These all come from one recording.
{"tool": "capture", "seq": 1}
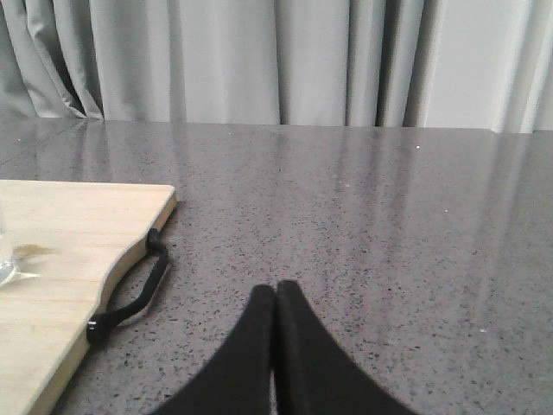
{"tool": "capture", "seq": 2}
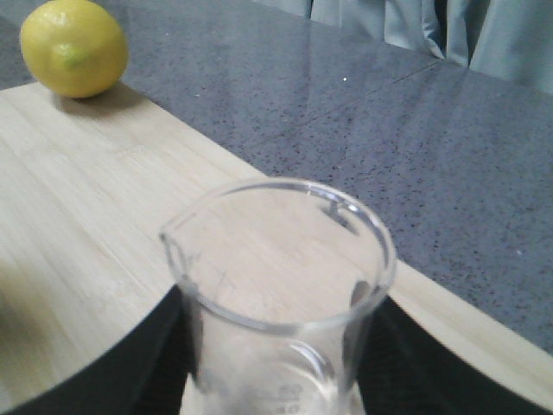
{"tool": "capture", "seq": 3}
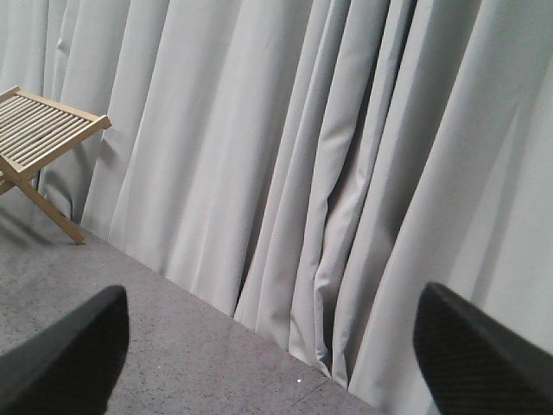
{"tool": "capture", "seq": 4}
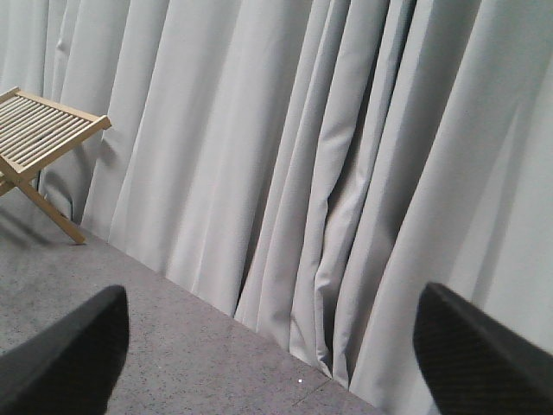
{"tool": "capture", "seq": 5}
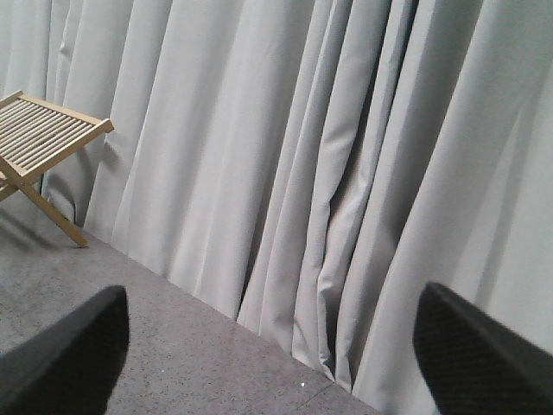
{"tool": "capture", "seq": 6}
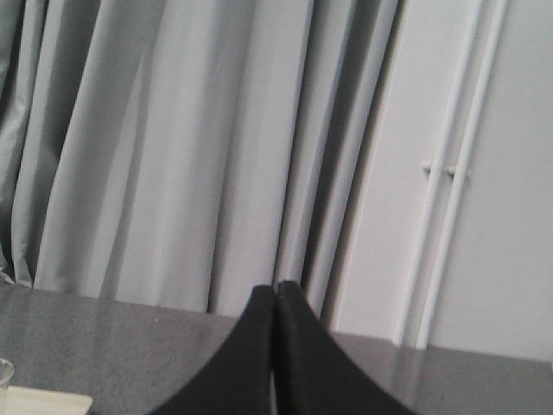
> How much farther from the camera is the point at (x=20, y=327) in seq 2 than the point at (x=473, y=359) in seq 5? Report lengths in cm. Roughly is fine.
7 cm
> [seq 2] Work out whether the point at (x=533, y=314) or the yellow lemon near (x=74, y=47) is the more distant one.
the yellow lemon near (x=74, y=47)
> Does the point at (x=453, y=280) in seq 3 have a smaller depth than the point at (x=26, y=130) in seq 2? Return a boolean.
false
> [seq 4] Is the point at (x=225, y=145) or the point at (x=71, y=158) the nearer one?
the point at (x=225, y=145)
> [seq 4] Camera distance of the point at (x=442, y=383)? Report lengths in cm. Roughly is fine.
10 cm
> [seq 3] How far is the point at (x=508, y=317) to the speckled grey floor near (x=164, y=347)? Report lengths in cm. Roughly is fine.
46 cm
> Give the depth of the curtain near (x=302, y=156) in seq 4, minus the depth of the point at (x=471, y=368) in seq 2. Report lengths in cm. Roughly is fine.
57 cm
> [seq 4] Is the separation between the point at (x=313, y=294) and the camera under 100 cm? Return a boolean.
true
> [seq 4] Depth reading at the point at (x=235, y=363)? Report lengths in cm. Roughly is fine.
60 cm
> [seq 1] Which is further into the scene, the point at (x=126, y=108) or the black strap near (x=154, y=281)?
the point at (x=126, y=108)
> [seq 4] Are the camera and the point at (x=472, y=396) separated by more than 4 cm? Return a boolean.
true
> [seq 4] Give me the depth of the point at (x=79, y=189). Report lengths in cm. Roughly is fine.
100 cm
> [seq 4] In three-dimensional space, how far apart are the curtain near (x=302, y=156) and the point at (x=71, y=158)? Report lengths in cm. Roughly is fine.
63 cm
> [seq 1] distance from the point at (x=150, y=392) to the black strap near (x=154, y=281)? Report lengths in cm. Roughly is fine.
8 cm
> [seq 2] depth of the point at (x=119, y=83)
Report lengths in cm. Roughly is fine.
33 cm
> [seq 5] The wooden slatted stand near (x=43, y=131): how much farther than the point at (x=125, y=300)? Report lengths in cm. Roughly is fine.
80 cm
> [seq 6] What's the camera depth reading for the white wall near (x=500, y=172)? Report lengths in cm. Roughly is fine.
80 cm
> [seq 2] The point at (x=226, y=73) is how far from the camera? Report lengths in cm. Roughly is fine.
41 cm
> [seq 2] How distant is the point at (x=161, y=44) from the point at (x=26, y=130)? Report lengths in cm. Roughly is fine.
23 cm
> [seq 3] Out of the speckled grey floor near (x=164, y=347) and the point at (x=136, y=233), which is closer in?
the speckled grey floor near (x=164, y=347)
